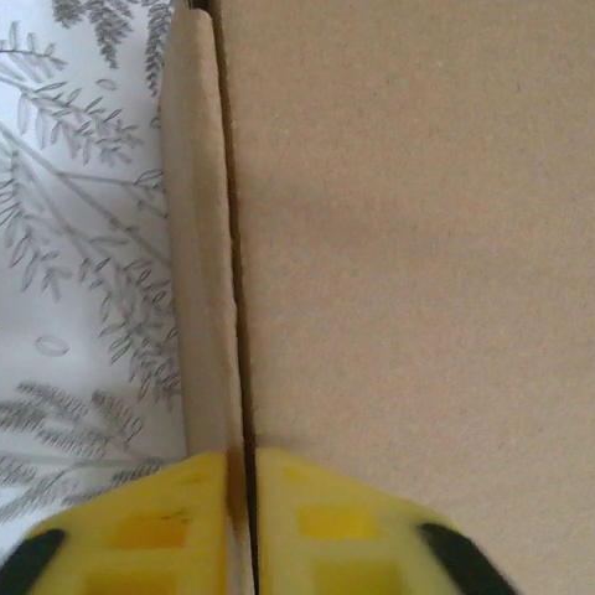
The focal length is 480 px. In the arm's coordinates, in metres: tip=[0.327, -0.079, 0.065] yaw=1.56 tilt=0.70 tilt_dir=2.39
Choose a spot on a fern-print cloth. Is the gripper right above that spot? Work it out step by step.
Fern-print cloth: at (9, 389)
Going straight down, the gripper lands at: (244, 475)
Gap right in the picture ≈ -0.038 m
Gap up in the picture ≈ 0.014 m
Picture right, in the arm's axes = (cos(yaw), sin(yaw)) = (cos(1.56), sin(1.56)) = (0.011, 1.000)
Picture up, in the arm's axes = (-sin(yaw), cos(yaw)) = (-1.000, 0.011)
Move = gap right · picture right + gap up · picture up = -0.038 · (0.011, 1.000) + 0.014 · (-1.000, 0.011) = (-0.014, -0.038) m
Goal = tip + move = (0.327, -0.079) + (-0.014, -0.038) = (0.313, -0.117) m
Distance to move = √((-0.014)² + (-0.038)²) = 0.040 m
Lined up (within 0.02 m)? 0.040 ≥ 0.02, so no
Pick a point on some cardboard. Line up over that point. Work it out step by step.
Cardboard: at (424, 154)
Going straight down, the gripper lands at: (244, 475)
Gap right in the picture ≈ 0.043 m
Gap up in the picture ≈ 0.066 m
Picture right, in the arm's axes = (cos(yaw), sin(yaw)) = (cos(1.56), sin(1.56)) = (0.011, 1.000)
Picture up, in the arm's axes = (-sin(yaw), cos(yaw)) = (-1.000, 0.011)
Move = gap right · picture right + gap up · picture up = 0.043 · (0.011, 1.000) + 0.066 · (-1.000, 0.011) = (-0.066, 0.044) m
Goal = tip + move = (0.327, -0.079) + (-0.066, 0.044) = (0.261, -0.035) m
Distance to move = √((-0.066)² + 0.044²) = 0.079 m
Lined up to begin with (within 0.02 m)? 0.079 ≥ 0.02, so no
